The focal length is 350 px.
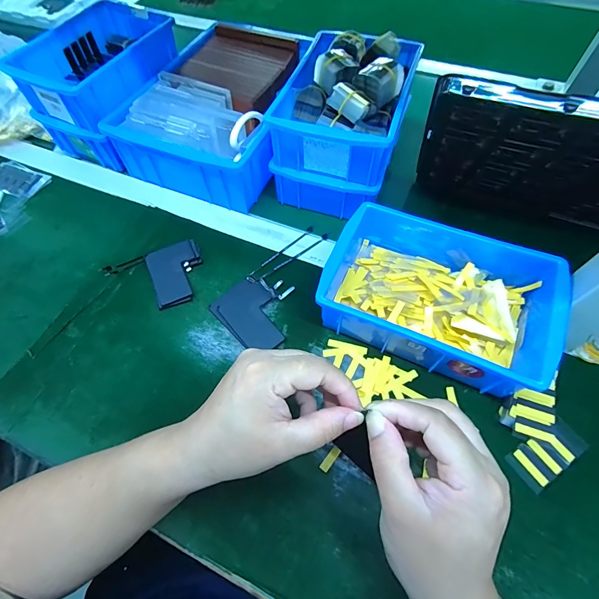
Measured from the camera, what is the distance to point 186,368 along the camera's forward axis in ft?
1.138

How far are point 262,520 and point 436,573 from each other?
15.2 cm

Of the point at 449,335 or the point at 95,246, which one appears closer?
the point at 449,335

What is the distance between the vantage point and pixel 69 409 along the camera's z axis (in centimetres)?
32.4

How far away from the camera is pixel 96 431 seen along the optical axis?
0.315 metres

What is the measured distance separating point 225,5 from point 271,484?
963 millimetres

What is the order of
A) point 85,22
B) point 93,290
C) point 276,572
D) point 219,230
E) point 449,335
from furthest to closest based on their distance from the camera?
point 85,22, point 219,230, point 93,290, point 449,335, point 276,572

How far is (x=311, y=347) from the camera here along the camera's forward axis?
0.359 m

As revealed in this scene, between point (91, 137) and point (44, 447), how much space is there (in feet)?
1.270

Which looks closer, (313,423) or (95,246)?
(313,423)

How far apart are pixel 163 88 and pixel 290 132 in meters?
0.228

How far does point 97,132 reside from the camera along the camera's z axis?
0.445m

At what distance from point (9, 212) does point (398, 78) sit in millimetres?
526

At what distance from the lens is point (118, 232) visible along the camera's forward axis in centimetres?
43.5

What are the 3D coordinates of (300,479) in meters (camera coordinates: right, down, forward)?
(0.001, 0.154, 0.295)

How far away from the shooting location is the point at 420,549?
0.179m

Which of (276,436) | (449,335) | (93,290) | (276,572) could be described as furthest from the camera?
(93,290)

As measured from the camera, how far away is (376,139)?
0.342m

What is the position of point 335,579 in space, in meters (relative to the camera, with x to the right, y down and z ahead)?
(0.027, 0.212, 0.262)

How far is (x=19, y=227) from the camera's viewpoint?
44.6cm

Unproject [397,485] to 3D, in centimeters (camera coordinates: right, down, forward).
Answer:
(5.3, 10.1, 19.0)

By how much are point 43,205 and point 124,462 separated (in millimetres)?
417

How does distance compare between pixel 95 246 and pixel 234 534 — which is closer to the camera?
pixel 234 534
